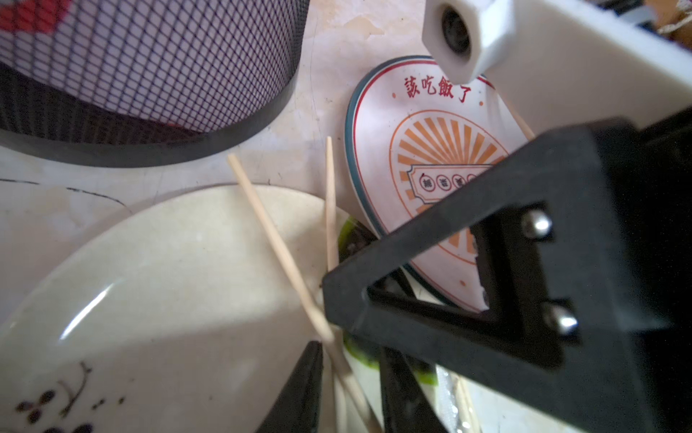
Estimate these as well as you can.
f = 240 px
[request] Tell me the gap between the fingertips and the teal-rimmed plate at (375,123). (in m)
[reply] approximately 0.133 meters
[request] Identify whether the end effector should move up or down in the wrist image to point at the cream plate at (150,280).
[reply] up
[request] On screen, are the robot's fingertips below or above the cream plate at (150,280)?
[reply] below
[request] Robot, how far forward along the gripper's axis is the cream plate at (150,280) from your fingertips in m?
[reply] approximately 0.014 meters
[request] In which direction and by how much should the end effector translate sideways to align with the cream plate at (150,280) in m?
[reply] 0.081 meters left
